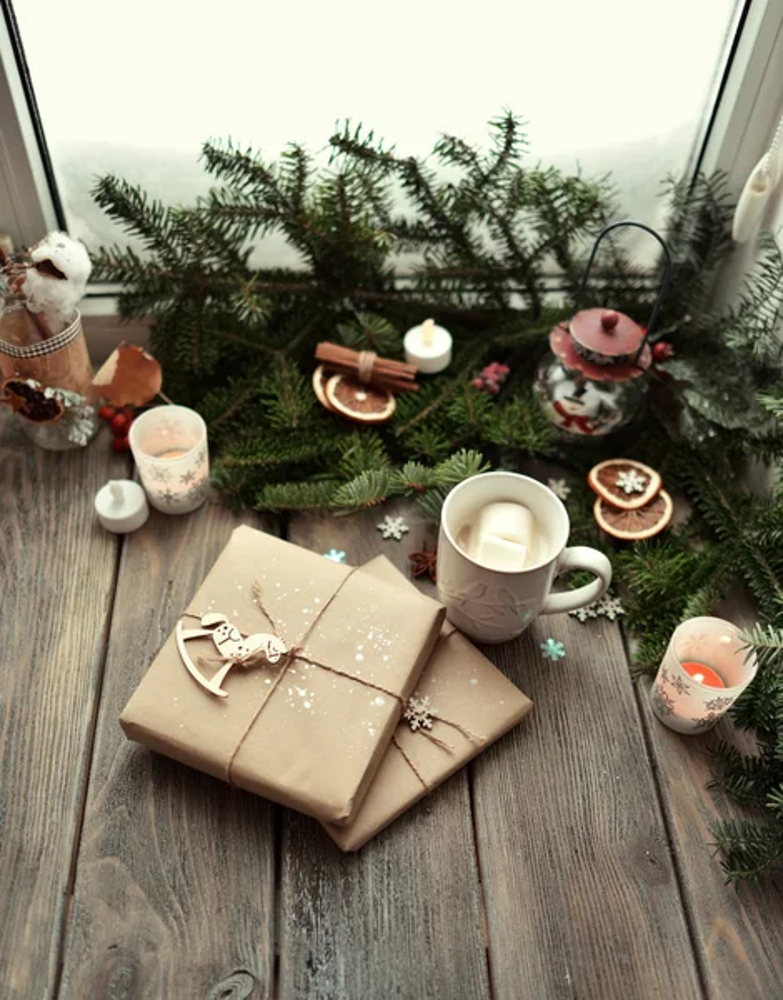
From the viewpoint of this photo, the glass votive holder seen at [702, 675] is 37.0 inches away.
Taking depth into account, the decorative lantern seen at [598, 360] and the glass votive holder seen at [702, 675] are 8.5 inches apart.
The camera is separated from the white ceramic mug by 35.8 inches.
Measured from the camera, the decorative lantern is 39.2 inches away.
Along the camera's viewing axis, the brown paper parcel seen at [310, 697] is 35.3 inches out.
